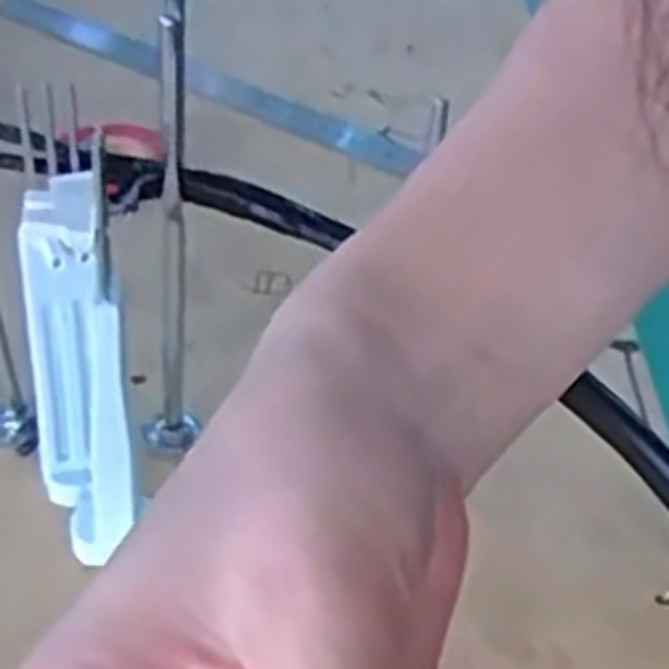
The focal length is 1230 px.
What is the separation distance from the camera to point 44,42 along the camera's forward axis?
0.776 metres

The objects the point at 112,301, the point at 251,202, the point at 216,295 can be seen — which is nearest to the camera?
the point at 112,301

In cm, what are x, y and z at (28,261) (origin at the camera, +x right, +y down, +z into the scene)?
(-9.0, -2.1, 36.0)

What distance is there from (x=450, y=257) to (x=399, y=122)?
0.417 m

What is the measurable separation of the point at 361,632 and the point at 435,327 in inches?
3.39

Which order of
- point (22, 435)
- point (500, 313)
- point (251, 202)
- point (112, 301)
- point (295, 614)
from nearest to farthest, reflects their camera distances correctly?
point (295, 614) < point (500, 313) < point (112, 301) < point (251, 202) < point (22, 435)

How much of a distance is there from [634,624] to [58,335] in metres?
0.202

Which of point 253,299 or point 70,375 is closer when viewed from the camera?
point 70,375

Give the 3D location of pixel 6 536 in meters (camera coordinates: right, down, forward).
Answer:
(-0.110, 0.068, 0.404)

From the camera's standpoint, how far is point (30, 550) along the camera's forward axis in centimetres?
39.9

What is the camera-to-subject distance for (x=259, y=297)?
53.1 centimetres

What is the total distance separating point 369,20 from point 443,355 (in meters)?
0.569

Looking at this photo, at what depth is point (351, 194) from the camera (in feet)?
2.024

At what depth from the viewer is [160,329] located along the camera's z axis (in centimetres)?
41.9

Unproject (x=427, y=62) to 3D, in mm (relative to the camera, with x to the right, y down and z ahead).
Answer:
(53, -157, 737)

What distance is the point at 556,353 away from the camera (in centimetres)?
28.1

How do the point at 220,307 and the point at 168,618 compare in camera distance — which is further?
the point at 220,307

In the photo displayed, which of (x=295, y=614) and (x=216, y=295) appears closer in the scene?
(x=295, y=614)

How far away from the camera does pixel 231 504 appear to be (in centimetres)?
19.9

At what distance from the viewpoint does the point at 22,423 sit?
43.4 cm

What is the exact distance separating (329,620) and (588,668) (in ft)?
0.700

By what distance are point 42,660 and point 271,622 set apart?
4.0 centimetres

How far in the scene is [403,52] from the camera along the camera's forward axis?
29.41 inches
